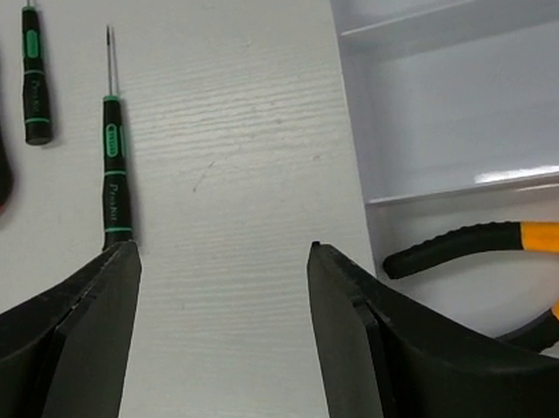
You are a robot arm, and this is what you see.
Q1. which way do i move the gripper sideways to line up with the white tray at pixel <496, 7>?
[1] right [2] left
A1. 1

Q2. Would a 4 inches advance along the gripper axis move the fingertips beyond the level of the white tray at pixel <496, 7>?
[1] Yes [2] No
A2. 2

